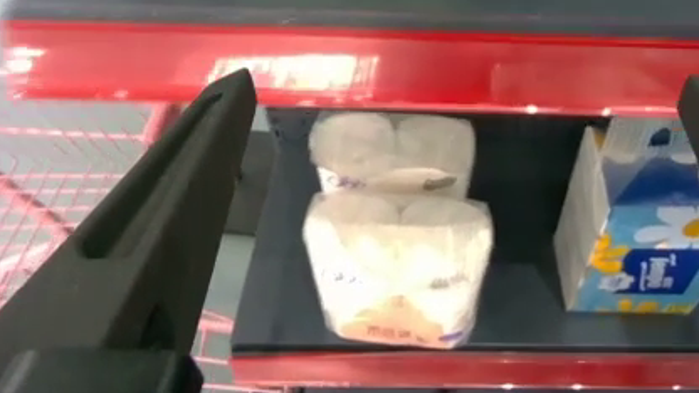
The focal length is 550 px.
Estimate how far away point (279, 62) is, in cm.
26.1
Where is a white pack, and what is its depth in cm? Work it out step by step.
Location: (399, 247)
Opposite edges: (311, 262), (483, 275)
Size in pixels = sqrt((483 - 311)**2 + (275 - 262)**2) = 172 px
Real size ~ 15.0 cm
Depth = focal length * real size / size in pixels = 550 * 15.0 / 172 = 48.0 cm
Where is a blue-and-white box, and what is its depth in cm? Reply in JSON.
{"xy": [641, 241], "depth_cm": 48.6}
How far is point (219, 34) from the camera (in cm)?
26.0
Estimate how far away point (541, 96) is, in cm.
26.0
